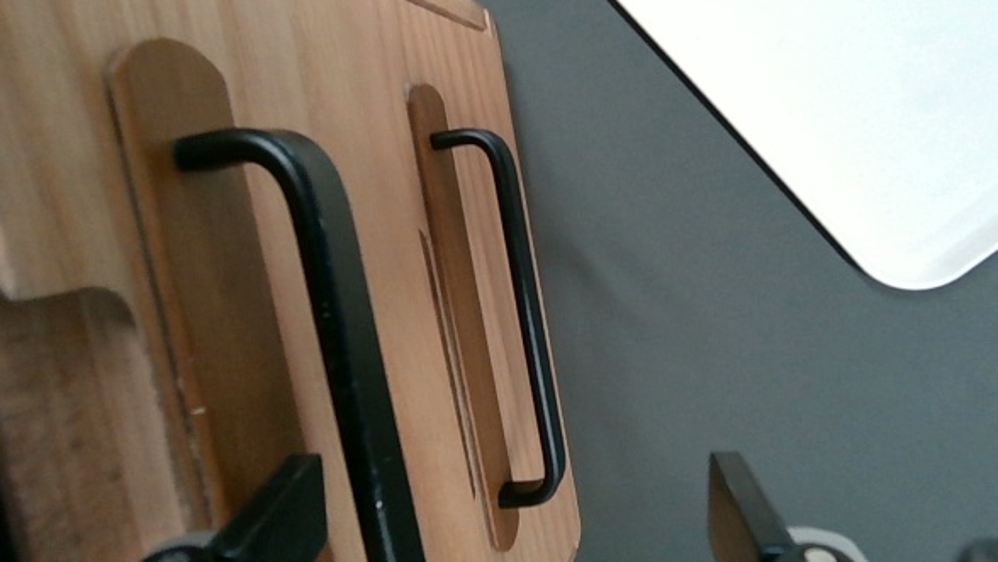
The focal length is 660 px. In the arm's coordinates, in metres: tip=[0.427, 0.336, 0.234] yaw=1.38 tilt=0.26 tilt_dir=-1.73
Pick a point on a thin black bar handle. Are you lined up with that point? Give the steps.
Thin black bar handle: pixel (533, 493)
Where the gripper would land: (645, 271)
Offset right in the image ≈ -0.031 m
Offset up in the image ≈ -0.074 m
Image right, in the arm's axes = (cos(yaw), sin(yaw)) = (cos(1.38), sin(1.38)) = (0.190, 0.982)
Image up, in the arm's axes = (-sin(yaw), cos(yaw)) = (-0.982, 0.190)
Move = offset right × image right + offset up × image up = -0.031 × (0.190, 0.982) + (-0.074) × (-0.982, 0.190) = (0.067, -0.045) m
Goal = tip + move = (0.427, 0.336) + (0.067, -0.045) = (0.494, 0.291) m
Distance to move = √(0.067² + (-0.045)²) = 0.081 m
Lined up (within 0.02 m)? 0.081 ≥ 0.02, so no
